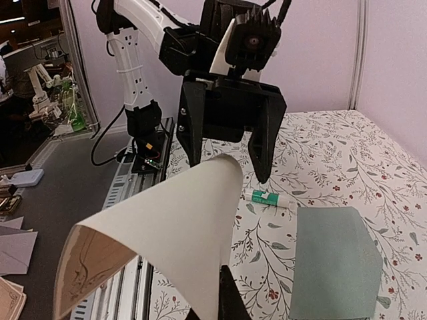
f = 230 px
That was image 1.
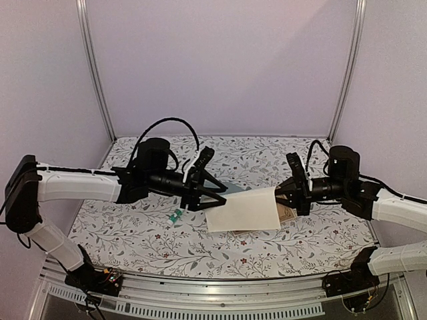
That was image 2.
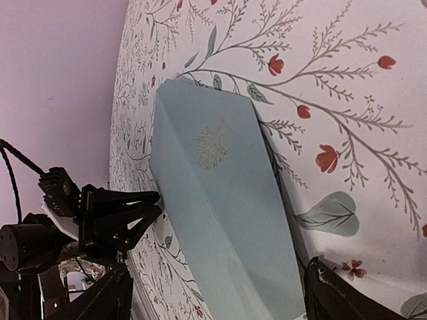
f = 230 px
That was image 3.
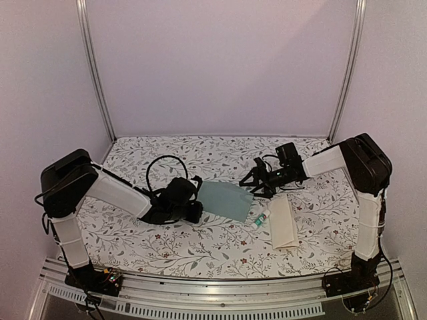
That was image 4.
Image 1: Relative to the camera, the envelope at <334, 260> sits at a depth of 0.314 meters.
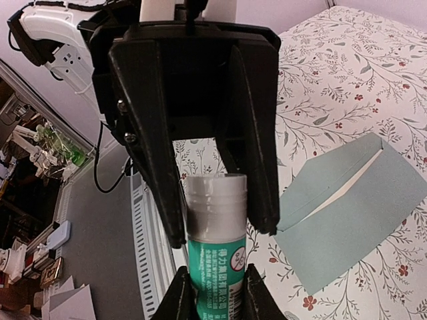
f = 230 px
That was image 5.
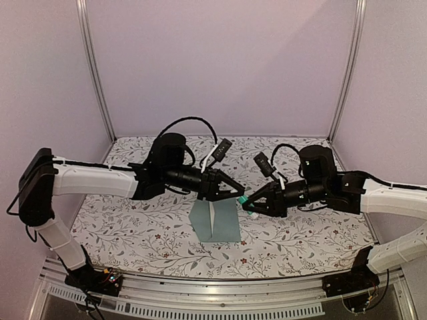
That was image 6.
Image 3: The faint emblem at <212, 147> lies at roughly 0.142 meters from the camera.
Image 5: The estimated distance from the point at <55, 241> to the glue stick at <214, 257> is 0.744 meters.
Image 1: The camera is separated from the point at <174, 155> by 0.607 meters.
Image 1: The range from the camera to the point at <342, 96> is 0.800 meters.
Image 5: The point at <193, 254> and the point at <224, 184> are 0.029 meters apart.
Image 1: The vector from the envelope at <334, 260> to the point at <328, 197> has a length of 0.152 meters.
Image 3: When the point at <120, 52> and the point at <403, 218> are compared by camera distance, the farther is the point at <120, 52>.
